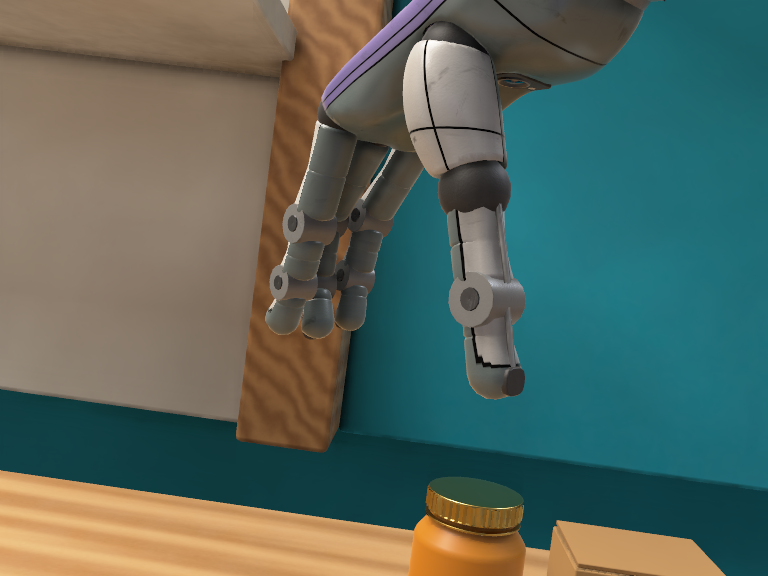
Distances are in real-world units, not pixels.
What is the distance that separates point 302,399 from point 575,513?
0.679 m

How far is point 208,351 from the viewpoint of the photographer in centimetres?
129.1

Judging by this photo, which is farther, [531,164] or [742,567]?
[742,567]

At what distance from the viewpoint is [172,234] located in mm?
1289

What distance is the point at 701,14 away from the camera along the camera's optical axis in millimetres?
1272

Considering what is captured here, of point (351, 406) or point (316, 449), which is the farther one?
point (351, 406)

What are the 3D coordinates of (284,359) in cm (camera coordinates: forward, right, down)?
(116.3, -15.8, 11.3)

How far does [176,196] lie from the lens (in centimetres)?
128.7

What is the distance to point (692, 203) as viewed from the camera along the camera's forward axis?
1.281 metres

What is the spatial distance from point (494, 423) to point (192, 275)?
1.956 feet

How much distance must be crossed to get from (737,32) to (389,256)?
0.717 metres

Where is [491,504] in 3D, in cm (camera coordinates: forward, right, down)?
(49.6, 7.3, 14.7)

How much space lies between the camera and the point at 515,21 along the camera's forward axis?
21.6 centimetres

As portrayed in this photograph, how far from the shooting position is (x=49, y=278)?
130.2 cm

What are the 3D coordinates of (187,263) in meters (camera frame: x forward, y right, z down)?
(1.289, -0.346, -0.043)

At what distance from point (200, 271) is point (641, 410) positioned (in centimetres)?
81.5

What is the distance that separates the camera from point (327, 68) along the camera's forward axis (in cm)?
114.7

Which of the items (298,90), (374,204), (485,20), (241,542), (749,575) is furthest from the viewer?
(749,575)

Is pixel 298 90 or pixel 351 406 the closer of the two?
pixel 298 90

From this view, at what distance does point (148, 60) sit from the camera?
1.270 metres

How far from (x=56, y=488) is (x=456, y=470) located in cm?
87.5

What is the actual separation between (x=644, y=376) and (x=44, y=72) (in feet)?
3.892

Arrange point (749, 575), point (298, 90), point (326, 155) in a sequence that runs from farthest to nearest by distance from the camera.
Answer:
point (749, 575)
point (298, 90)
point (326, 155)
